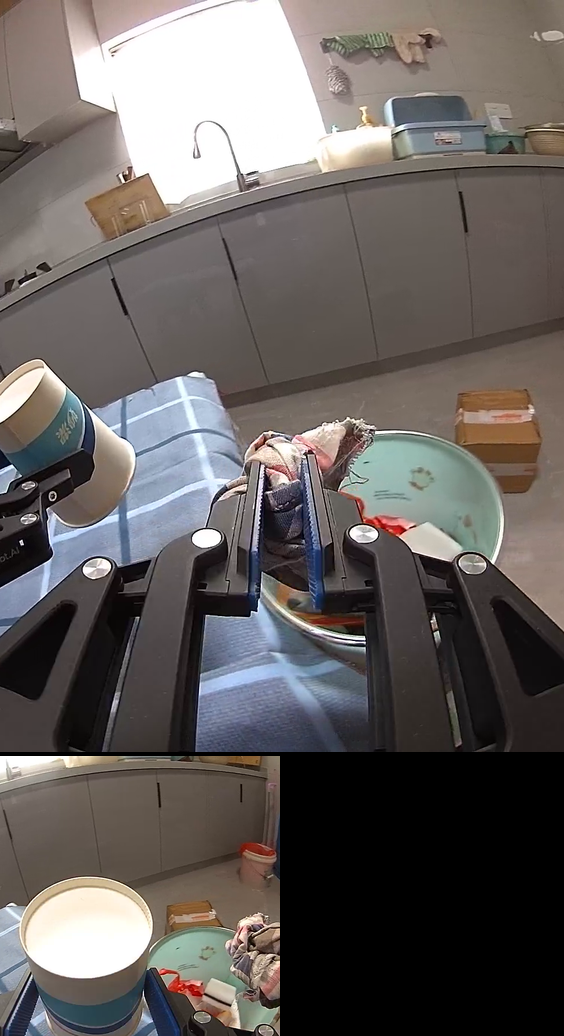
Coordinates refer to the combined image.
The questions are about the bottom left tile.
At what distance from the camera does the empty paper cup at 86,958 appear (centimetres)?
7.3 centimetres

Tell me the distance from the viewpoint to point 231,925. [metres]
1.153 metres

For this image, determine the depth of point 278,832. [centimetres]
145.5 centimetres

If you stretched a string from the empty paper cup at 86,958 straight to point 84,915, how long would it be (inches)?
0.8 inches

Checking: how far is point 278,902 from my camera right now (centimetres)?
131.7 centimetres

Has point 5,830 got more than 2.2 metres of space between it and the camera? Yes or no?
No

